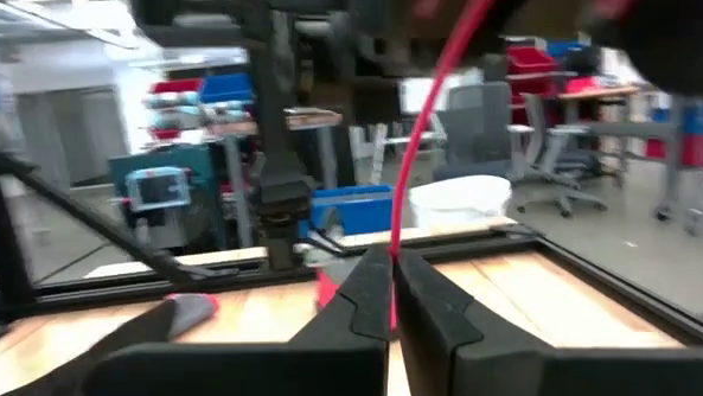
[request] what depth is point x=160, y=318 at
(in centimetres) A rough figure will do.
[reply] 41 cm
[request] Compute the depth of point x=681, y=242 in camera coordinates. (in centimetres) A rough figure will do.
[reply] 231 cm
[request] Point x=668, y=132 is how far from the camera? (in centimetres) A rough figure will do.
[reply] 265 cm
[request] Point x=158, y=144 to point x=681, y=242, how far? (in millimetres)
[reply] 3211 mm
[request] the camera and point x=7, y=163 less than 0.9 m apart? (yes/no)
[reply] yes
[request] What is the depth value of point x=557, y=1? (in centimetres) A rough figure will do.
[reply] 9 cm
